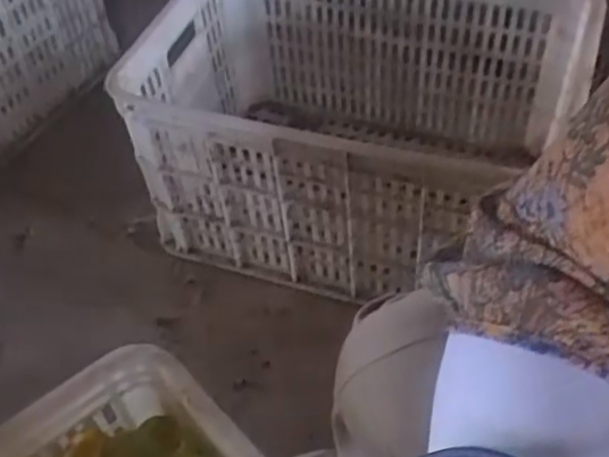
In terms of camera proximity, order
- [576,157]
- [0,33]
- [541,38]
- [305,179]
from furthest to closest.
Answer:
[0,33]
[541,38]
[305,179]
[576,157]

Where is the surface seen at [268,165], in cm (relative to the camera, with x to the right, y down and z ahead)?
(-4.0, -7.1, 81.0)

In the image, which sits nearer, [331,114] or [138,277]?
[138,277]

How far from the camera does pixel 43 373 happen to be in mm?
896

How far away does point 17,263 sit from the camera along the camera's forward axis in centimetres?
104.7

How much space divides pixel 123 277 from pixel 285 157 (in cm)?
36.0

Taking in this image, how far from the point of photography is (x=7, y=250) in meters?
1.048

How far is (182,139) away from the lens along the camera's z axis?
2.685 feet

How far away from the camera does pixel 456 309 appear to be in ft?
1.078

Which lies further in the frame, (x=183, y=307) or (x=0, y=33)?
(x=0, y=33)

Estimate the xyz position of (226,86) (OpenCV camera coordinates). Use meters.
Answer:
(-0.119, -0.216, 1.105)

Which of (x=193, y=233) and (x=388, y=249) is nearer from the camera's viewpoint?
(x=388, y=249)

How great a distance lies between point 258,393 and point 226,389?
0.127ft

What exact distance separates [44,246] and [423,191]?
23.61 inches

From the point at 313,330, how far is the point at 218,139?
11.48 inches

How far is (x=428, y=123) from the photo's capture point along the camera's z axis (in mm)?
1111

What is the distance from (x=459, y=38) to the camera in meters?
1.009

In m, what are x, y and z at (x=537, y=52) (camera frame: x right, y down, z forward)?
(0.316, -0.238, 0.978)

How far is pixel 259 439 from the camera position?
85.1 cm

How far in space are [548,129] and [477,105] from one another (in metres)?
0.106

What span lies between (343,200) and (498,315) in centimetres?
51.3

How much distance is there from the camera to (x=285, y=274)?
976 mm

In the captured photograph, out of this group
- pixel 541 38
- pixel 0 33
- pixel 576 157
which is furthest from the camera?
pixel 0 33
